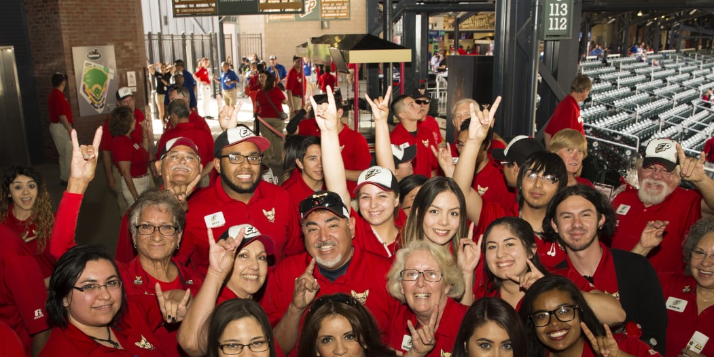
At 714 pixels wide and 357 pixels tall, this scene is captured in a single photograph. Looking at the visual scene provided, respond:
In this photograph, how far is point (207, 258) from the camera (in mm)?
4095

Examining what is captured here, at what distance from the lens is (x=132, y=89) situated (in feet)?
39.7

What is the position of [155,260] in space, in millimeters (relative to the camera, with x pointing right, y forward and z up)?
(-1170, 3287, -479)

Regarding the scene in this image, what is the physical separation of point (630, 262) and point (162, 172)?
3.26 m

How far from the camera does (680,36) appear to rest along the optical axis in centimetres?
3475

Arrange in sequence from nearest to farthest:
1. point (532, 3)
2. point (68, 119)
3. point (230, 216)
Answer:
point (230, 216) → point (532, 3) → point (68, 119)

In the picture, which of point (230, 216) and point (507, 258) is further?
point (230, 216)

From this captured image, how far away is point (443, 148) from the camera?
470 cm

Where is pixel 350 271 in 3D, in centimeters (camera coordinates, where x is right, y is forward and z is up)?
(-4, 324, -53)

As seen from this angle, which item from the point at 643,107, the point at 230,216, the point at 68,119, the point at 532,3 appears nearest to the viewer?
the point at 230,216

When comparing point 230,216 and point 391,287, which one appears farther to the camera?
point 230,216

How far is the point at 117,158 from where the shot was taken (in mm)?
6721

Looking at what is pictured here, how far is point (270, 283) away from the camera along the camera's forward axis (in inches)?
131

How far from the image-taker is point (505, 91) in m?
7.27

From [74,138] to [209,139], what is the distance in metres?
3.61

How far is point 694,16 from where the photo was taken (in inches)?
1008

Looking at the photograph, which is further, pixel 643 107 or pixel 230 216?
pixel 643 107

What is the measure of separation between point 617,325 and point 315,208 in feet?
5.59

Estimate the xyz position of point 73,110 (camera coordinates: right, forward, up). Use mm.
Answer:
(-5720, 11381, 1377)

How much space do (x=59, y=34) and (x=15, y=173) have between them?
828 centimetres

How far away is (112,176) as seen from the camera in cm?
721

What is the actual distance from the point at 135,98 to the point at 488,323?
11.0m

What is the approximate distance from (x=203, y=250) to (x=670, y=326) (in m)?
2.96
